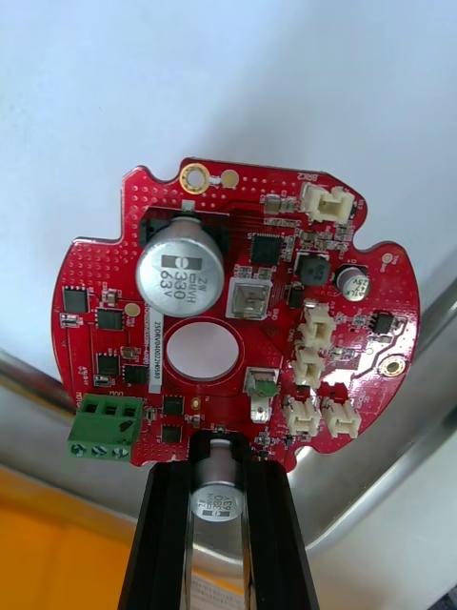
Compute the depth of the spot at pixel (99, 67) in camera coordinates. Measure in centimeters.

10.4 cm.

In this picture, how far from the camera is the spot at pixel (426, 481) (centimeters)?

19.4 cm.

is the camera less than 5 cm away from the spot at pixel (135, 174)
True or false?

False.

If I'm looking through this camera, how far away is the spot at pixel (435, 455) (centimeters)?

18.8 cm.

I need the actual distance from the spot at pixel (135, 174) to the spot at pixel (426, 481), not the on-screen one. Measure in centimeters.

20.6 cm.

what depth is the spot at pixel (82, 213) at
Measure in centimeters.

11.6 cm.

